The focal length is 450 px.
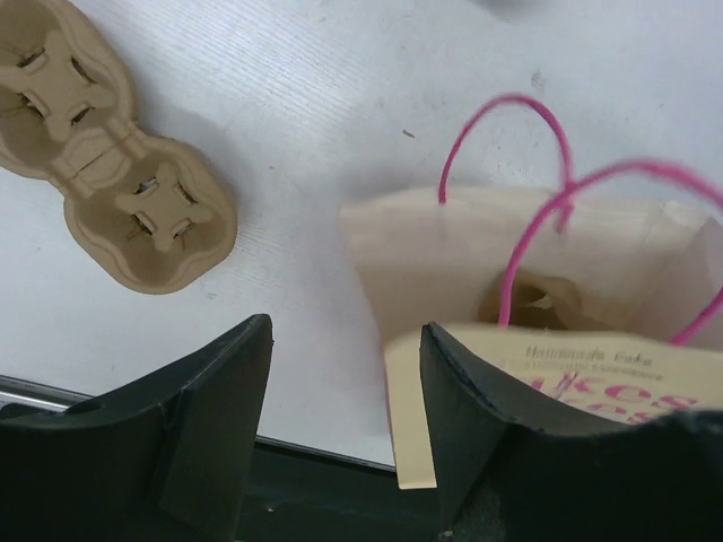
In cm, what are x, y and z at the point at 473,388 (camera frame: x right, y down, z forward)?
(2.2, 2.2, 8.6)

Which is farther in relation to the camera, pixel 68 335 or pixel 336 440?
pixel 336 440

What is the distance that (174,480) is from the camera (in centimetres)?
7.5

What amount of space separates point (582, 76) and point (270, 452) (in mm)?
492

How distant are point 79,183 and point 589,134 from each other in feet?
1.455

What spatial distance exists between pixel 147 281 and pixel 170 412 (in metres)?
0.291

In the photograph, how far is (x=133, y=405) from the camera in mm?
74

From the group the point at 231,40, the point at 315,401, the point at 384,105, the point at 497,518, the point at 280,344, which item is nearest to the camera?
the point at 497,518

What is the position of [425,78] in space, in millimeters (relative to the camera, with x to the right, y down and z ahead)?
(57, -169, 379)

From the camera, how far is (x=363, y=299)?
44.4 cm

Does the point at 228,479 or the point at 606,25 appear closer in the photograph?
the point at 228,479

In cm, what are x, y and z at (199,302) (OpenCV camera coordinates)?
(-14.8, 2.4, 41.0)

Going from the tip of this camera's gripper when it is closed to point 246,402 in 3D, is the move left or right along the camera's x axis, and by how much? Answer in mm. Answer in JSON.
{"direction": "left", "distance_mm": 25}

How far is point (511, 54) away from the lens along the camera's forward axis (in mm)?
386

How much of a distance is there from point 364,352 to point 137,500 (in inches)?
15.98

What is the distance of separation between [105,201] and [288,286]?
167mm

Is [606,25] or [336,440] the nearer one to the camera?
[606,25]

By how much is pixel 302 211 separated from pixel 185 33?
163 millimetres

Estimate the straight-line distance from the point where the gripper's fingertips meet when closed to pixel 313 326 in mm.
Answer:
299

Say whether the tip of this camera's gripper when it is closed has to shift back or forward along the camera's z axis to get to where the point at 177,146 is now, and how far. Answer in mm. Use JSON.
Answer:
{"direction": "forward", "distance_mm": 157}

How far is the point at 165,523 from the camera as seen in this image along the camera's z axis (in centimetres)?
7.5

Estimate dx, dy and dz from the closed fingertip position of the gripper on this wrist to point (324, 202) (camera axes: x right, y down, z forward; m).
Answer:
(-0.026, -0.083, 0.251)

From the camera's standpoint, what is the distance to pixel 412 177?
409 mm

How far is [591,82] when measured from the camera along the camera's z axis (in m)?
0.411

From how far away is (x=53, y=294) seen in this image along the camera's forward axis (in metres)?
0.380

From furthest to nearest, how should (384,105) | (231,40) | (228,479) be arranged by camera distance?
(384,105) → (231,40) → (228,479)

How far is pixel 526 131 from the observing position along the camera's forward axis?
16.36 inches
